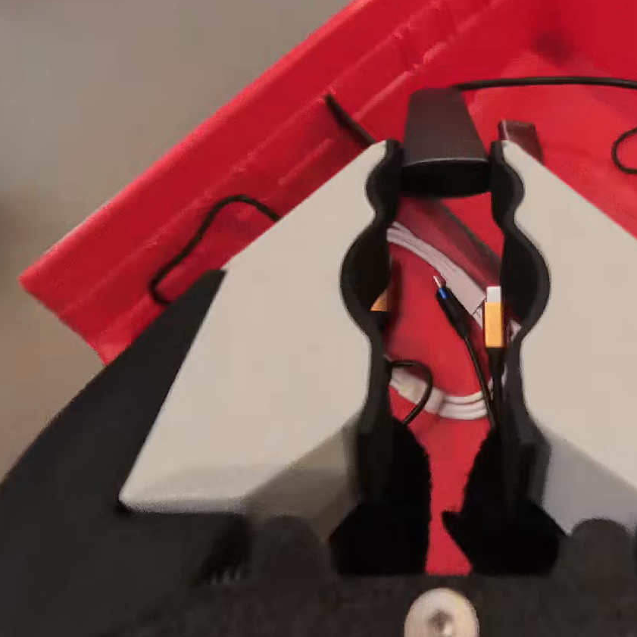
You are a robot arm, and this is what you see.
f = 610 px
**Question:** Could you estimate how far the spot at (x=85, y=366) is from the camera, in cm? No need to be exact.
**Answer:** about 37 cm

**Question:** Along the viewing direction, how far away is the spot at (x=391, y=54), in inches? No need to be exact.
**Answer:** about 10 in

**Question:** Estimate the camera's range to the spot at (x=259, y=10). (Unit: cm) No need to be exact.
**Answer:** about 39 cm

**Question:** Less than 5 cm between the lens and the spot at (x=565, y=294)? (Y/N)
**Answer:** N

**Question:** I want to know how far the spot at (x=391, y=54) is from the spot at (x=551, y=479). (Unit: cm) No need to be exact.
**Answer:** about 24 cm

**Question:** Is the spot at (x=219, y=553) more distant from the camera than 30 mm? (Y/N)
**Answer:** Y

